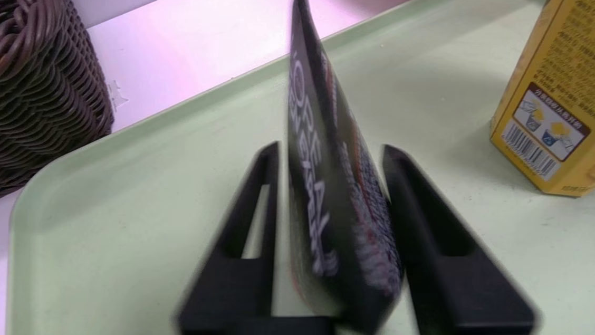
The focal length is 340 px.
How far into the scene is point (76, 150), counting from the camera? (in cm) 22.3
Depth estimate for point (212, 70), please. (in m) 0.268
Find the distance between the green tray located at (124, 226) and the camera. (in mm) 202
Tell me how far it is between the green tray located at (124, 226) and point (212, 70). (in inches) 5.3
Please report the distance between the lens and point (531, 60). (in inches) 5.6
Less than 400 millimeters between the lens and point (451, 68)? yes
